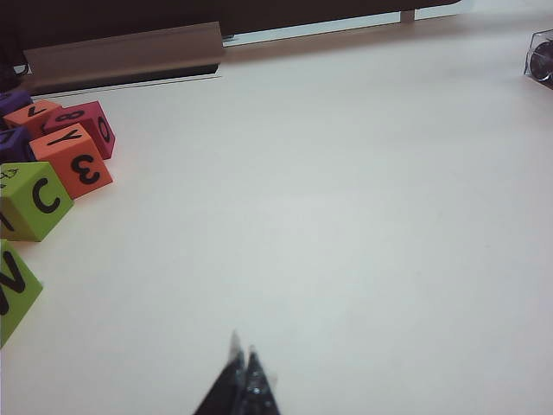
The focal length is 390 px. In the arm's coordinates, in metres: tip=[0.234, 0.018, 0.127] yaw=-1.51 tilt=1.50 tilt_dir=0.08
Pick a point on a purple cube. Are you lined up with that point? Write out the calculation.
Purple cube: pixel (14, 140)
Going straight down, the gripper lands: below the image
Offset right in the image ≈ -0.278 m
Offset up in the image ≈ 0.298 m
Image right, in the arm's axes = (cos(yaw), sin(yaw)) = (cos(-1.51), sin(-1.51)) = (0.061, -0.998)
Image up, in the arm's axes = (-sin(yaw), cos(yaw)) = (0.998, 0.061)
Move = offset right * image right + offset up * image up = -0.278 * (0.061, -0.998) + 0.298 * (0.998, 0.061) = (0.280, 0.296) m
Goal = tip + move = (0.234, 0.018) + (0.280, 0.296) = (0.514, 0.314) m
Length of the move = sqrt(0.280^2 + 0.296^2) = 0.407 m
Lined up (within 0.02 m)? 0.407 >= 0.02, so no
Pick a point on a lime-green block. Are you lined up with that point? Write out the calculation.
Lime-green block: pixel (35, 201)
Going straight down, the gripper lands: below the image
Offset right in the image ≈ -0.218 m
Offset up in the image ≈ 0.214 m
Image right, in the arm's axes = (cos(yaw), sin(yaw)) = (cos(-1.51), sin(-1.51)) = (0.061, -0.998)
Image up, in the arm's axes = (-sin(yaw), cos(yaw)) = (0.998, 0.061)
Move = offset right * image right + offset up * image up = -0.218 * (0.061, -0.998) + 0.214 * (0.998, 0.061) = (0.200, 0.231) m
Goal = tip + move = (0.234, 0.018) + (0.200, 0.231) = (0.434, 0.249) m
Length of the move = sqrt(0.200^2 + 0.231^2) = 0.306 m
Lined up (within 0.02 m)? 0.306 >= 0.02, so no
